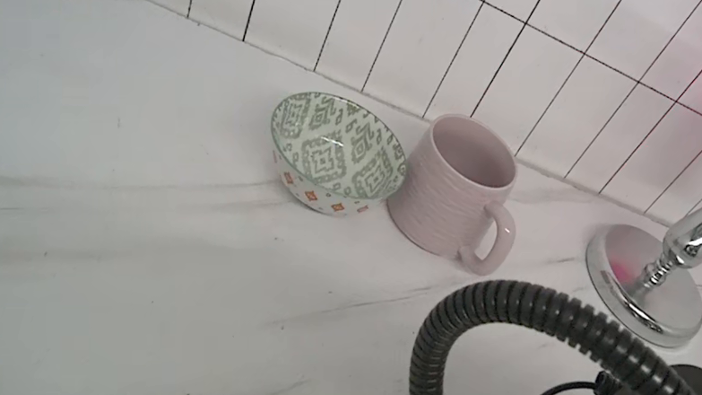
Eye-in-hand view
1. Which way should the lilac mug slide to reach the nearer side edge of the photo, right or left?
right
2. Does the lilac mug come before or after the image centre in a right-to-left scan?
before
